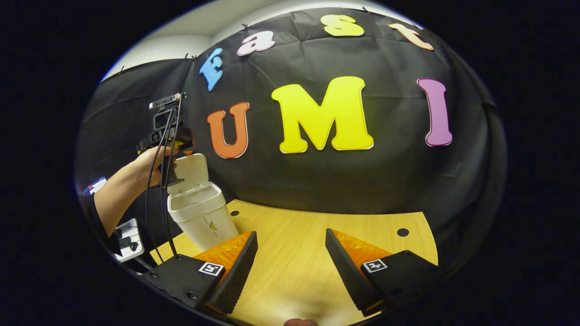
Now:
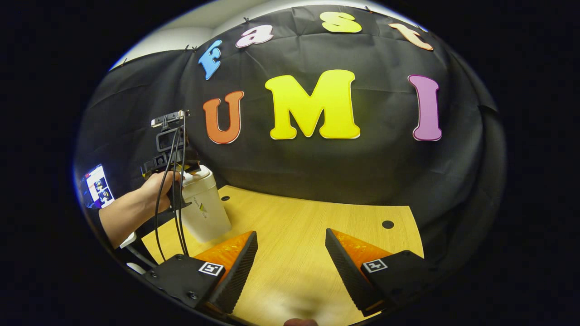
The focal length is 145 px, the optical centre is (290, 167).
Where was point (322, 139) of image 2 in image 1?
[335, 151]
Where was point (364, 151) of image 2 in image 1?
[377, 160]
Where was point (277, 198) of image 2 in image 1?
[289, 212]
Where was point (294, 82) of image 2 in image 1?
[302, 91]
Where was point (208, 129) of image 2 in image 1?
[214, 143]
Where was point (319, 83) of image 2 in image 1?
[329, 92]
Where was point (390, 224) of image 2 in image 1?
[405, 232]
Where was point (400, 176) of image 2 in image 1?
[414, 184]
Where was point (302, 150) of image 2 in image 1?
[314, 163]
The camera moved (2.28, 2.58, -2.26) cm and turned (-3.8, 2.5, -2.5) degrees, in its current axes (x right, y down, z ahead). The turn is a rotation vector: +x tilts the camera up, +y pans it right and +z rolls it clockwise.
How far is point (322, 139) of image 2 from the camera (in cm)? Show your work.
Same point in image 1: (335, 151)
Lens distortion: small
Corrected for the turn = (335, 151) rotated by (3.8, -2.5, 2.5) degrees = (329, 143)
Disparity in x = 329 − 322 = 7 px, too small to triangulate
Depth by eye ≈ 52.7 cm
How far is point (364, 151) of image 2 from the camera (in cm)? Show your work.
Same point in image 1: (377, 160)
Lens distortion: too large to triangulate
Depth by eye ≈ 48.8 cm
